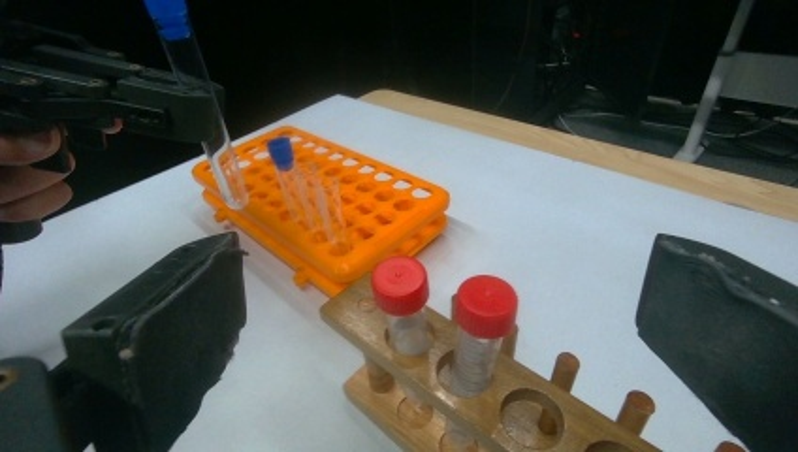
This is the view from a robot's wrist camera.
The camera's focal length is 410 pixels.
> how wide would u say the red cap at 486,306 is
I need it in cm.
2.0 cm
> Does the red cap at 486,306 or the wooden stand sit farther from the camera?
the wooden stand
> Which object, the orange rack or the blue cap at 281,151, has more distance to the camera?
the orange rack
